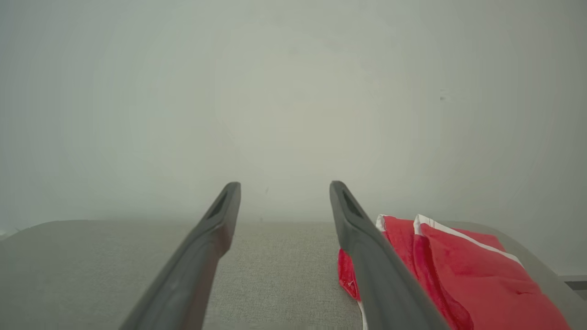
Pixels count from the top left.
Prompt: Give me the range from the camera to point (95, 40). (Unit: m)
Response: 0.464

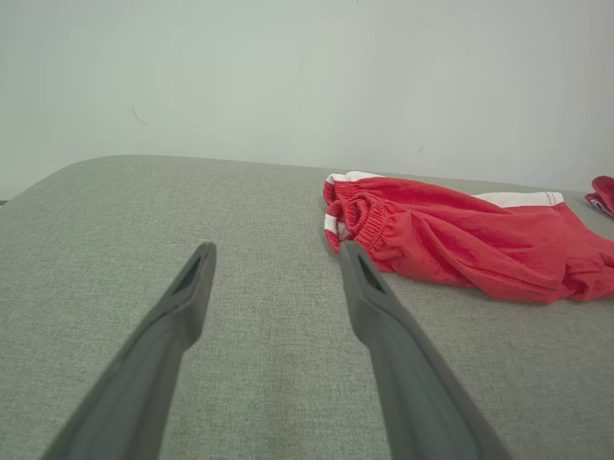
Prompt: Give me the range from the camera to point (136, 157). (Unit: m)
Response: 0.450

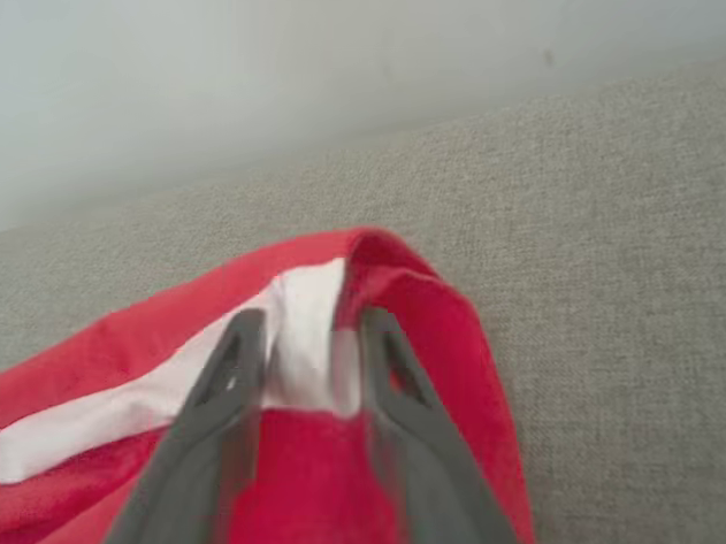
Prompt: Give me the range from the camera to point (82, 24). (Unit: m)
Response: 0.282

